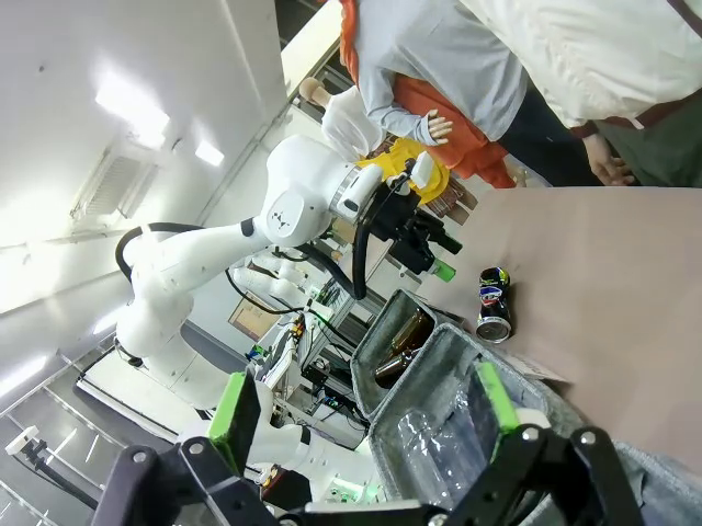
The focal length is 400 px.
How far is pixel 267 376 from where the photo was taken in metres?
2.49

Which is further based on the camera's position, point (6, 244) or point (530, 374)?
point (6, 244)

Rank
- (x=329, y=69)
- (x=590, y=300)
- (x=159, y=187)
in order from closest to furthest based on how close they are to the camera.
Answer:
(x=590, y=300) → (x=159, y=187) → (x=329, y=69)

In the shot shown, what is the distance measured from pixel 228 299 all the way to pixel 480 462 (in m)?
4.93

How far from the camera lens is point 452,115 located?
1038mm

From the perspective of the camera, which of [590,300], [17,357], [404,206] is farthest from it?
[17,357]

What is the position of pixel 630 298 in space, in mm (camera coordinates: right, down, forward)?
(336, 34, 401)

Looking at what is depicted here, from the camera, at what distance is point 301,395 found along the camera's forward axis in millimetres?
2459

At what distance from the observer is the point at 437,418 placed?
56.3cm

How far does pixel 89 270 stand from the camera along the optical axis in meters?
2.86

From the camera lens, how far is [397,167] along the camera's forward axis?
219.6 cm

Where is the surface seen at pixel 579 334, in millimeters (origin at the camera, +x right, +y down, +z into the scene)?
(292, 83, 451)

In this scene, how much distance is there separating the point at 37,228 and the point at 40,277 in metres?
0.47

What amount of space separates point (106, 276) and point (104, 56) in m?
2.23

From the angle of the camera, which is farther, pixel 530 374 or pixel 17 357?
pixel 17 357

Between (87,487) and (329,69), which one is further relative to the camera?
(329,69)

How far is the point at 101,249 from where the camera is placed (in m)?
2.89

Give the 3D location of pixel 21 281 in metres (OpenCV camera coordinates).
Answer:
(-2.193, 0.071, 2.004)

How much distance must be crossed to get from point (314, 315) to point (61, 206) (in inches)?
70.90

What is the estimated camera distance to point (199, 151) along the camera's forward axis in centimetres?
363.1

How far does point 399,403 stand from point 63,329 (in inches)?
138.68

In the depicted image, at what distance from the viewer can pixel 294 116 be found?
4.92m

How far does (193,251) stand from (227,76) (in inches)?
123.22
